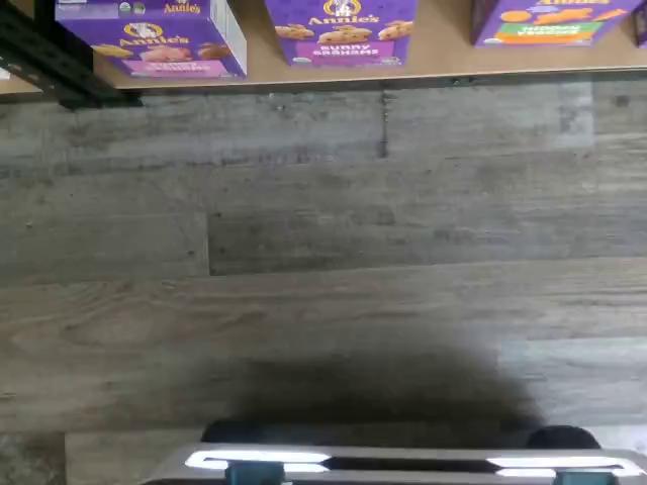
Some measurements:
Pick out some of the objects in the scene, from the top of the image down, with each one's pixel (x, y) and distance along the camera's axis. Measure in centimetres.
- purple cracker box: [310, 32]; 61.8 cm
- purple cracker box: [159, 38]; 58.6 cm

